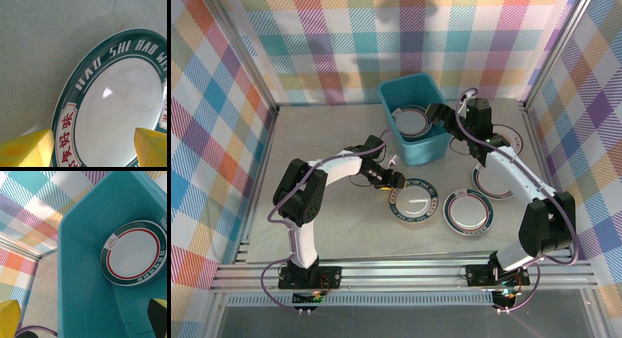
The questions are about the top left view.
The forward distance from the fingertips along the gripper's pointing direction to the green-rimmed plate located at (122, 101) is 6.3 centimetres.
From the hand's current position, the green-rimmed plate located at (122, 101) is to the right.
